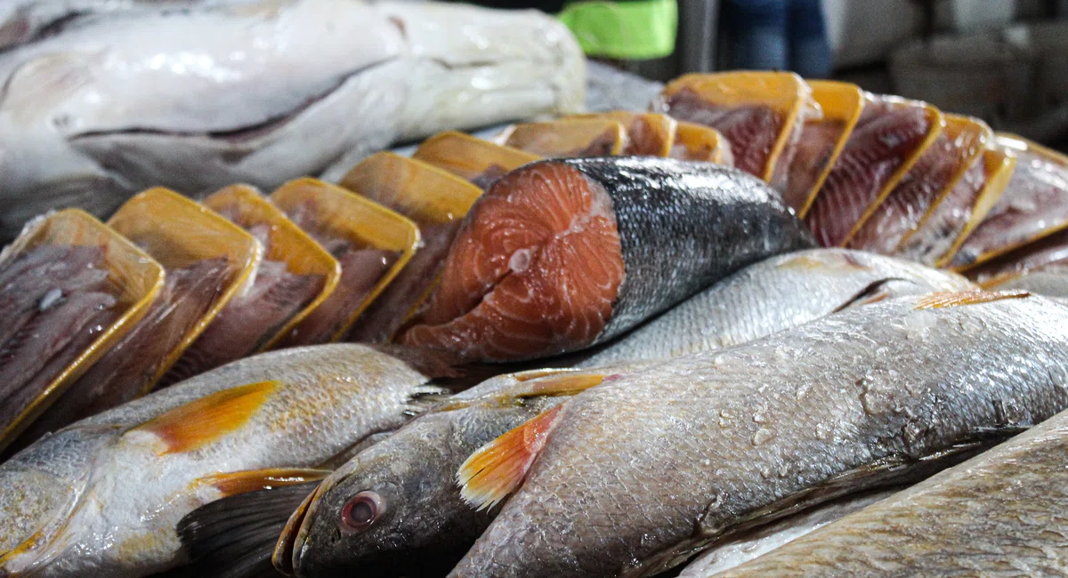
The spot at [919, 176] from the salmon steak at [596, 252], distance? No need to be exact.
Answer:
about 409 millimeters
Which is farther away in this picture, the spot at [919, 176] or the salmon steak?
Answer:
the spot at [919, 176]
I need the actual distance from the spot at [636, 471] to the spot at [865, 138], not the on-screen one. No need to be exact.
Answer:
about 587 millimeters
